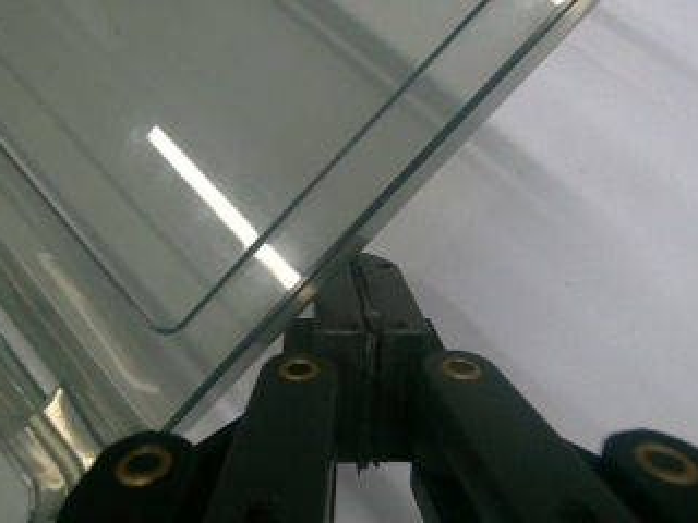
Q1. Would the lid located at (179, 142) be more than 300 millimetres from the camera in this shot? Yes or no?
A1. no

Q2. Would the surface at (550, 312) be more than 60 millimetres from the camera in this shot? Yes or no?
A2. yes

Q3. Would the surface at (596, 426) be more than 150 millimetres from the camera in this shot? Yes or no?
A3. no

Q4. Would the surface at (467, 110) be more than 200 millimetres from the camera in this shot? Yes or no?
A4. no

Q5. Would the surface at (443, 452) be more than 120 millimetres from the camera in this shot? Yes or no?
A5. no

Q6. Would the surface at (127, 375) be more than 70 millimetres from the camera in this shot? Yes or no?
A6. yes

